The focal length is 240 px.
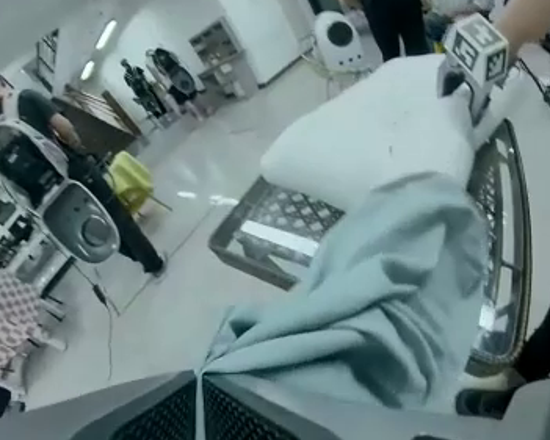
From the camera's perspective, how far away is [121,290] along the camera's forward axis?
1634 mm

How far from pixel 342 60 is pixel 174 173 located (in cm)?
226.8

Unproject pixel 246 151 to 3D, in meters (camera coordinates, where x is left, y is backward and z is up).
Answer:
(0.272, -2.459, 0.722)

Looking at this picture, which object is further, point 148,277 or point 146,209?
point 146,209

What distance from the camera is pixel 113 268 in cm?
190.6

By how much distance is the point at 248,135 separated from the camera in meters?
2.744

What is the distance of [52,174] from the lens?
34.58 inches

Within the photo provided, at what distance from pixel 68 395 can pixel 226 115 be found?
4.098 m

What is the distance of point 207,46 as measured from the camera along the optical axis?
3.567m

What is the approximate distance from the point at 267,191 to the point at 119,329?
1.536 metres

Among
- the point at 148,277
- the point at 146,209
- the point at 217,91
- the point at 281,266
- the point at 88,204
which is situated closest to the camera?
the point at 281,266

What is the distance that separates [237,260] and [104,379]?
1.484 metres

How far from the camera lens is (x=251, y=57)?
357.0cm

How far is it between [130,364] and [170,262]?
0.817m

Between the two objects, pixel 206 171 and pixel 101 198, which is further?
pixel 206 171

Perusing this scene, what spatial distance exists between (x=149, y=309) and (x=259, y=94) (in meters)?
3.582

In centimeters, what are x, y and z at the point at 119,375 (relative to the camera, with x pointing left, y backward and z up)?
(92.9, -106.4, -98.5)

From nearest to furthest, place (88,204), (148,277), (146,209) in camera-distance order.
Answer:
(88,204) → (148,277) → (146,209)

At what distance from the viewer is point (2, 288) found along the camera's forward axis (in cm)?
103.5

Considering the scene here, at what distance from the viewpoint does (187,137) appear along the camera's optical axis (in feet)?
12.395

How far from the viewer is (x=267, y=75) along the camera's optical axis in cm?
388.1

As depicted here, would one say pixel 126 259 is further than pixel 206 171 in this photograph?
No

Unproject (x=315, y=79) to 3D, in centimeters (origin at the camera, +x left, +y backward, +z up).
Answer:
(-64.5, -325.1, 196.4)
